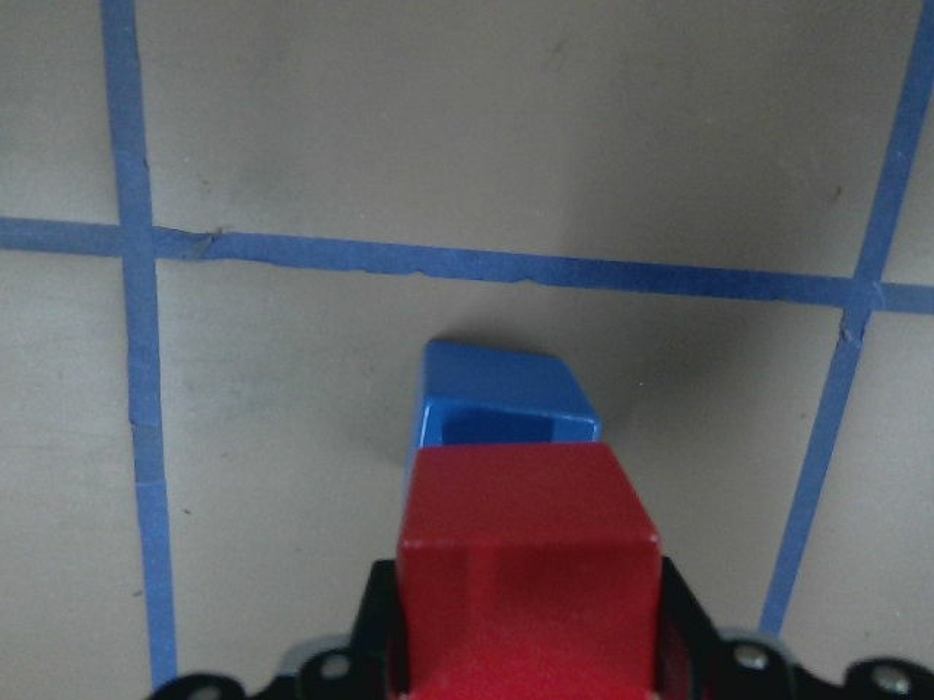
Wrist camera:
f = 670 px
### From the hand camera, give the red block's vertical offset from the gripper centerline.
up by 0.024 metres

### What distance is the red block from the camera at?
0.123 metres

